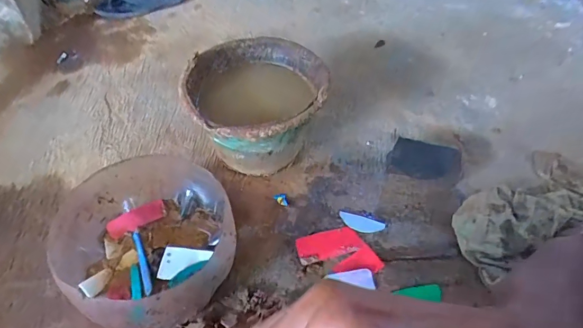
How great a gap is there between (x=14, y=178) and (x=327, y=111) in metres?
0.614

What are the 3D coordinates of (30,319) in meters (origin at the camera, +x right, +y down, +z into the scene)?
(-0.373, 0.222, 0.572)

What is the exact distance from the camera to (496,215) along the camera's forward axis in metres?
0.655

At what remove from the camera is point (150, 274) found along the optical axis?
1.973 ft

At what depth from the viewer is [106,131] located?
83.2 centimetres

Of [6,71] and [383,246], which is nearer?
[383,246]

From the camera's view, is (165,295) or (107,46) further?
(107,46)

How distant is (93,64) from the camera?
3.233 ft

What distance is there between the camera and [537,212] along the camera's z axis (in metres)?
0.622

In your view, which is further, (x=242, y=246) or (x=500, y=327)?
(x=242, y=246)

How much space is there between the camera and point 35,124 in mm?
830

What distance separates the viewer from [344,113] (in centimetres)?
86.9

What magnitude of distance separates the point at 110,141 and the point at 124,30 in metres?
0.419

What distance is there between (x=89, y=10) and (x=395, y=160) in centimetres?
94.3

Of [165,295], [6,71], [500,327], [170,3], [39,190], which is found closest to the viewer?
[500,327]

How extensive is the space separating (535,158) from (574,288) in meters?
0.591

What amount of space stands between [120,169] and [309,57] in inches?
14.83

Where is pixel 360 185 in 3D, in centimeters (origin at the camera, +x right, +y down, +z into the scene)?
(12.4, 3.9, 74.3)

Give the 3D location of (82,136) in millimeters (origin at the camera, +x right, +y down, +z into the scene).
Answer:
(-428, -55, 822)

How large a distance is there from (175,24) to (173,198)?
615 millimetres

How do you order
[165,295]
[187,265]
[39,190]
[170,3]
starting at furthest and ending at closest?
[170,3] > [39,190] > [187,265] > [165,295]

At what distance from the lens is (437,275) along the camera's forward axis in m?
0.636

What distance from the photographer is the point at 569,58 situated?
3.387 feet
